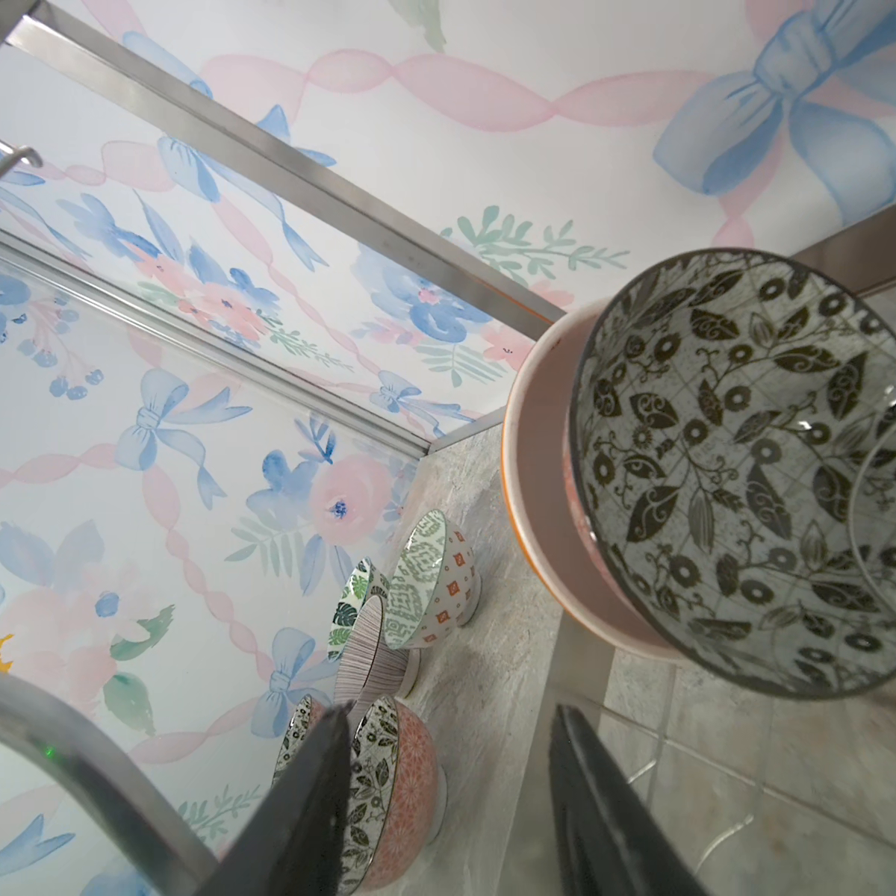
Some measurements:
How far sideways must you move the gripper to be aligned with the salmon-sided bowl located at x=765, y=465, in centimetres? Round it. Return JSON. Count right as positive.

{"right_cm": 12}

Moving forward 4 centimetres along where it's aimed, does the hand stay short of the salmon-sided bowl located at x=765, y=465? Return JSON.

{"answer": true}

